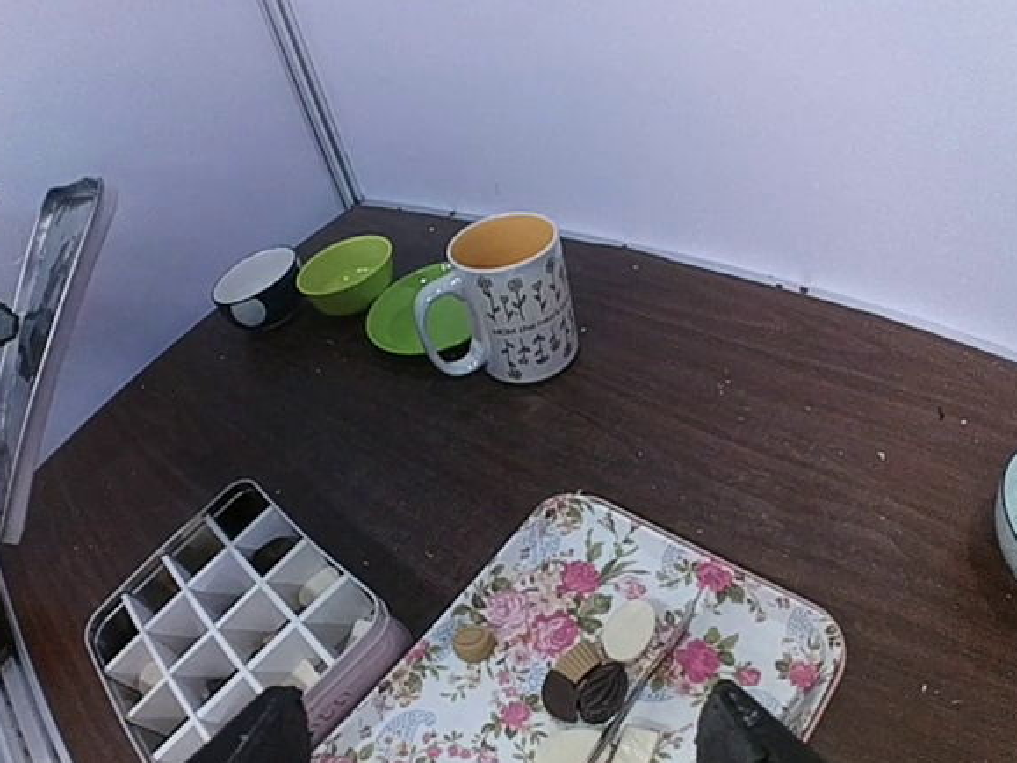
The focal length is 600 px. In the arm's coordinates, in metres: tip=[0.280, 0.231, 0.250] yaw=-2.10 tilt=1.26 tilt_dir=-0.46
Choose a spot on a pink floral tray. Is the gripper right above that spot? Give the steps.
Pink floral tray: pixel (448, 733)
Where the gripper would land: below the picture
Gap right in the picture: about -0.081 m
Gap up in the picture: about 0.066 m
Picture right, in the arm's axes = (cos(yaw), sin(yaw)) = (cos(-2.10), sin(-2.10)) = (-0.505, -0.863)
Picture up, in the arm's axes = (-sin(yaw), cos(yaw)) = (0.863, -0.505)
Move = gap right * picture right + gap up * picture up = -0.081 * (-0.505, -0.863) + 0.066 * (0.863, -0.505) = (0.098, 0.037) m
Target = tip + move = (0.280, 0.231) + (0.098, 0.037) = (0.378, 0.268) m
Length of the move = sqrt(0.098^2 + 0.037^2) = 0.105 m
Lined up (within 0.02 m)? 0.105 >= 0.02, so no
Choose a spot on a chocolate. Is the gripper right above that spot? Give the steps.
Chocolate: pixel (605, 686)
Where the gripper would land: below the picture
Gap right in the picture: about 0.010 m
Gap up in the picture: about 0.081 m
Picture right, in the arm's axes = (cos(yaw), sin(yaw)) = (cos(-2.10), sin(-2.10)) = (-0.505, -0.863)
Picture up, in the arm's axes = (-sin(yaw), cos(yaw)) = (0.863, -0.505)
Move = gap right * picture right + gap up * picture up = 0.010 * (-0.505, -0.863) + 0.081 * (0.863, -0.505) = (0.065, -0.050) m
Target = tip + move = (0.280, 0.231) + (0.065, -0.050) = (0.345, 0.181) m
Length of the move = sqrt(0.065^2 + (-0.050)^2) = 0.082 m
Lined up (within 0.02 m)? 0.082 >= 0.02, so no
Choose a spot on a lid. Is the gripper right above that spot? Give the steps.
Lid: pixel (69, 232)
Where the gripper would land: below the picture
Gap right in the picture: about -0.225 m
Gap up in the picture: about 0.223 m
Picture right, in the arm's axes = (cos(yaw), sin(yaw)) = (cos(-2.10), sin(-2.10)) = (-0.505, -0.863)
Picture up, in the arm's axes = (-sin(yaw), cos(yaw)) = (0.863, -0.505)
Move = gap right * picture right + gap up * picture up = -0.225 * (-0.505, -0.863) + 0.223 * (0.863, -0.505) = (0.306, 0.082) m
Target = tip + move = (0.280, 0.231) + (0.306, 0.082) = (0.586, 0.313) m
Length of the move = sqrt(0.306^2 + 0.082^2) = 0.317 m
Lined up (within 0.02 m)? 0.317 >= 0.02, so no
